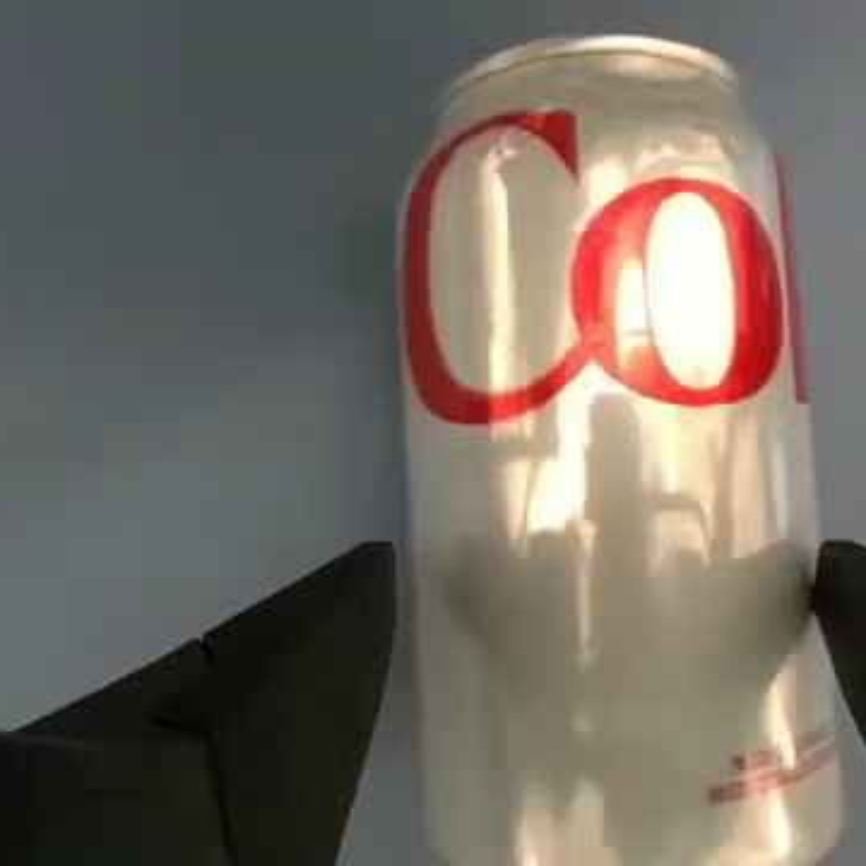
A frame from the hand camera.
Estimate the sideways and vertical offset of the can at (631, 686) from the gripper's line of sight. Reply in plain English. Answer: Depth aside, aligning with the can at (631, 686) needs a move of 0.1 inches to the right and 0.3 inches down.
